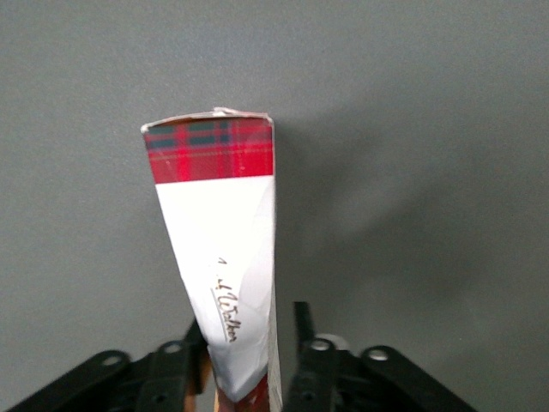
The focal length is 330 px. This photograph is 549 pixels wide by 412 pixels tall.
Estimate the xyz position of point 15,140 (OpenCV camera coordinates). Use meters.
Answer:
(-0.154, -0.041, 0.196)

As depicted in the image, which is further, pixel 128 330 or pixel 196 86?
pixel 128 330

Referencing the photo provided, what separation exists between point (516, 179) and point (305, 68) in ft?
0.469

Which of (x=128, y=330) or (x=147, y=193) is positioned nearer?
(x=147, y=193)

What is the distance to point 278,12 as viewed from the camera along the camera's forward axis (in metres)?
0.179

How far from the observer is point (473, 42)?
182 mm

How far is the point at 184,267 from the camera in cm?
10.7

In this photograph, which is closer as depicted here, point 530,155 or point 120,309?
point 530,155

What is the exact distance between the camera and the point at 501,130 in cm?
19.3

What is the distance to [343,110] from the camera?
191mm

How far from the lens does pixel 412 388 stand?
91 millimetres

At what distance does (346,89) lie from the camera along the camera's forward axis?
0.188 m

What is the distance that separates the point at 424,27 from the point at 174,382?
204 millimetres

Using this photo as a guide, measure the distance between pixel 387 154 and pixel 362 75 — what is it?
0.047 meters

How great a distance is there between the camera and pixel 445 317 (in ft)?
0.723

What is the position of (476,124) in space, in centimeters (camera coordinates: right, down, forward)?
(11.6, -5.0, 19.2)

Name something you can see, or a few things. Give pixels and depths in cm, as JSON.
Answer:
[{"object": "box", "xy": [221, 215], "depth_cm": 10.1}]

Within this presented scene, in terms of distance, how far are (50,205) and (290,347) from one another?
0.588 ft
